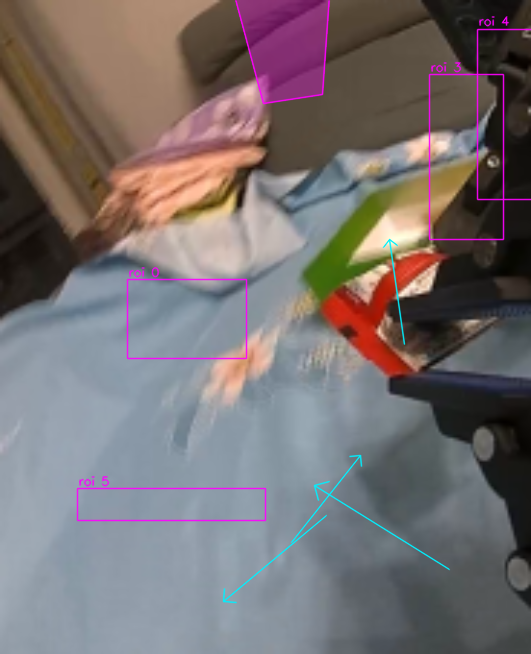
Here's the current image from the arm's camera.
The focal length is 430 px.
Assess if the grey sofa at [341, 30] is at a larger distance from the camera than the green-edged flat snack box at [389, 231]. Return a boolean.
True
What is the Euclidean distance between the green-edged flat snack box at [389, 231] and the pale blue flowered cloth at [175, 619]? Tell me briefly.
Roughly 47.8 centimeters in a straight line.
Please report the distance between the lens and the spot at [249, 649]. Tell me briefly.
Depth: 19.3 centimeters.
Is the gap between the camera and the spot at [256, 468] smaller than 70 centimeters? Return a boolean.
True
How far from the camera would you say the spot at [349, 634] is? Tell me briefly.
That's 17.3 centimeters.
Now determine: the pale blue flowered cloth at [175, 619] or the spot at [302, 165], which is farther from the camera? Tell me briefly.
the spot at [302, 165]
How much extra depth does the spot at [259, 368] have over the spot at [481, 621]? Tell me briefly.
Roughly 30.5 centimeters.
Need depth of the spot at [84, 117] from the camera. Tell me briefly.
It's 127.9 centimeters away.
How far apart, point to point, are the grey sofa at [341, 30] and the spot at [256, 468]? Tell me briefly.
I get 101.0 centimeters.
